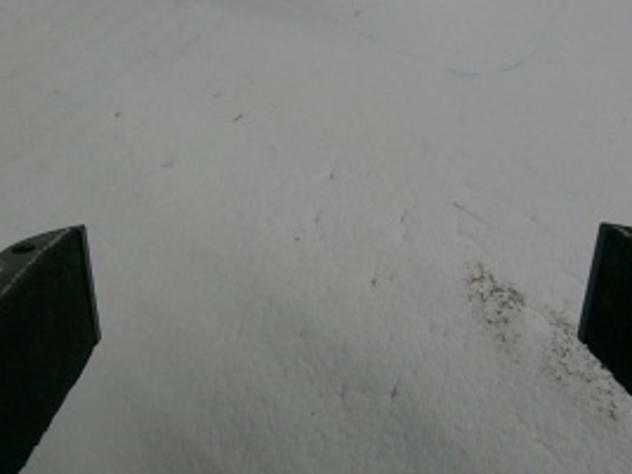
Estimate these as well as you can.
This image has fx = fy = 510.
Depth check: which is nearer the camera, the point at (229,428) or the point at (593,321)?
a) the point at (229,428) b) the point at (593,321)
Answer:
b
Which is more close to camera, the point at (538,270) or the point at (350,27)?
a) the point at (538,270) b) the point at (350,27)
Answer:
a
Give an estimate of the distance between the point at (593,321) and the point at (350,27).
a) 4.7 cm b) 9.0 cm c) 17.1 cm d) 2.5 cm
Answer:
c
